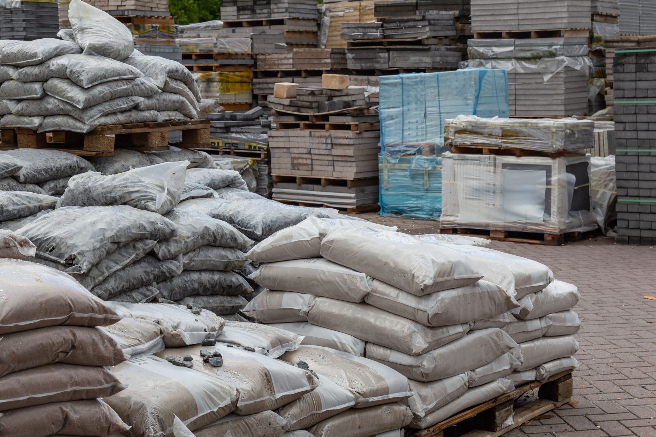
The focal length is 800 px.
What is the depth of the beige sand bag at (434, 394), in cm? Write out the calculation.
Edge pixels: (407, 399), (464, 392)
Physical span ≈ 32.2 cm
Span in the image = √((464 - 407)² + (399 - 392)²) = 57 px
Depth = focal length × physical span / span in the image = 800 × 32.2 / 57 = 451.9 cm
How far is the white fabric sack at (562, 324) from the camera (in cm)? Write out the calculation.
Edge pixels: (546, 327), (580, 324)
Physical span ≈ 23.2 cm
Span in the image = √((580 - 546)² + (327 - 324)²) = 34 px
Depth = focal length × physical span / span in the image = 800 × 23.2 / 34 = 545.9 cm
